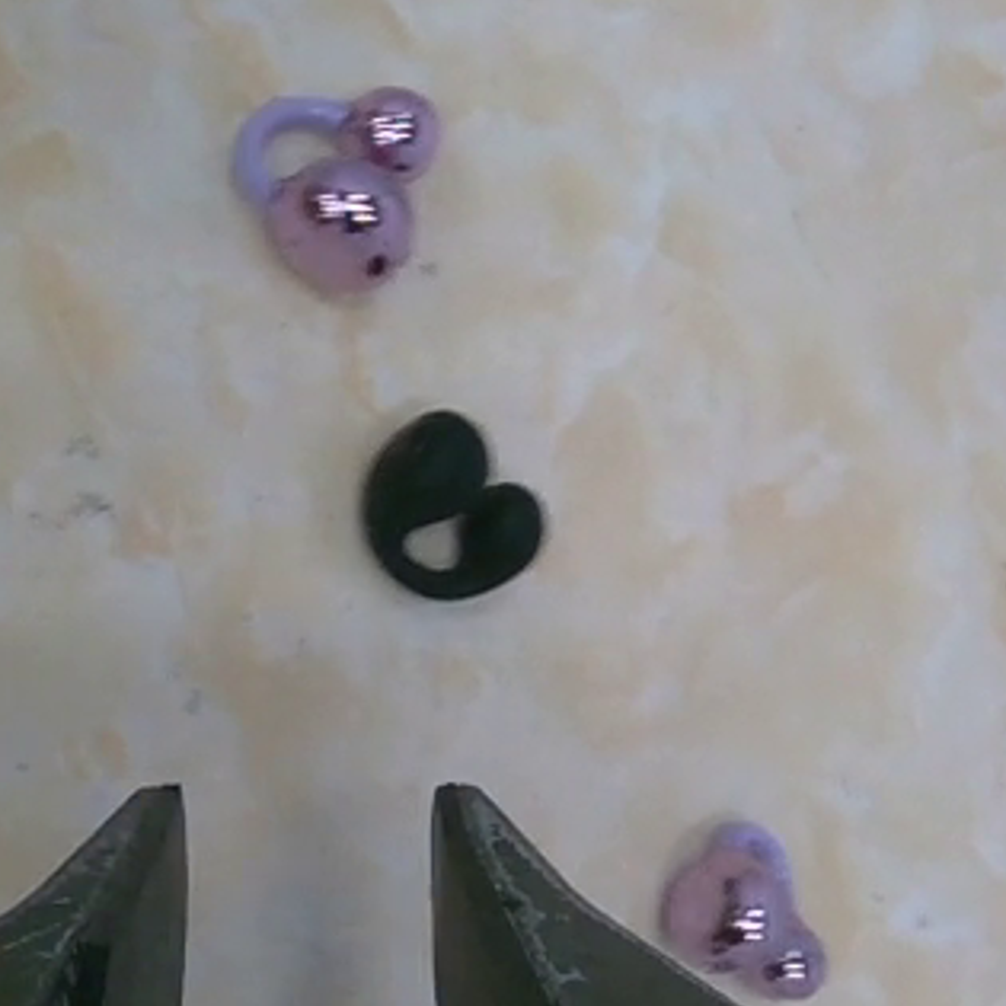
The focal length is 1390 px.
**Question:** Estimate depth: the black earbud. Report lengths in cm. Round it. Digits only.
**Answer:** 18

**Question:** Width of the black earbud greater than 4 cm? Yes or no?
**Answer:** no

